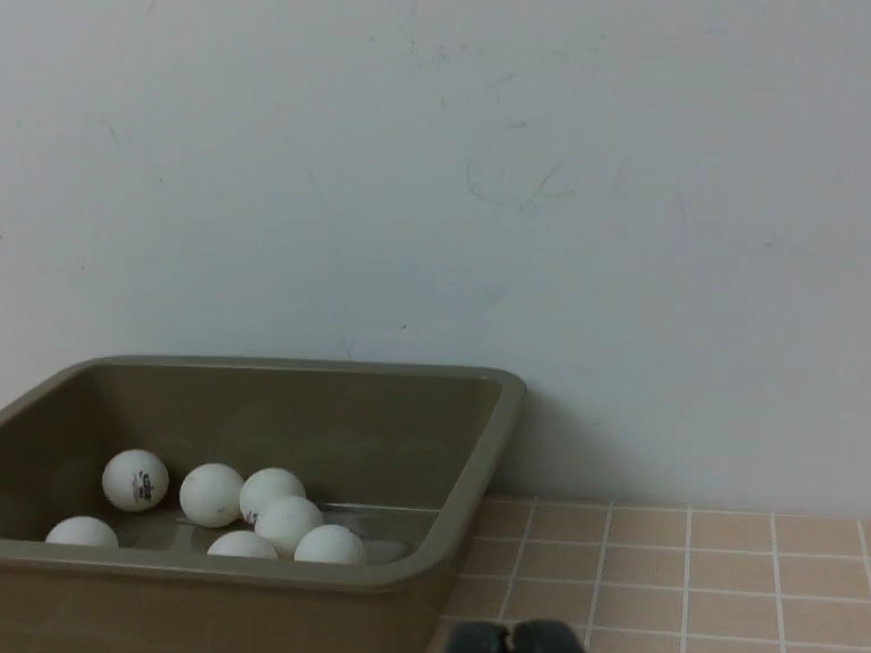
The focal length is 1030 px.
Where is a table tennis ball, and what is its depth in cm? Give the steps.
Location: (137, 478)
Edges: (102, 480), (167, 480)
Size in the image = 167 - 102 = 65 px
Actual size ≈ 3.9 cm
Distance = focal length · actual size / size in the image = 1030 · 3.9 / 65 = 61.8 cm
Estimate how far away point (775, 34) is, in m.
0.51
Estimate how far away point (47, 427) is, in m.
0.63
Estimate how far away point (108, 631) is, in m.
0.51
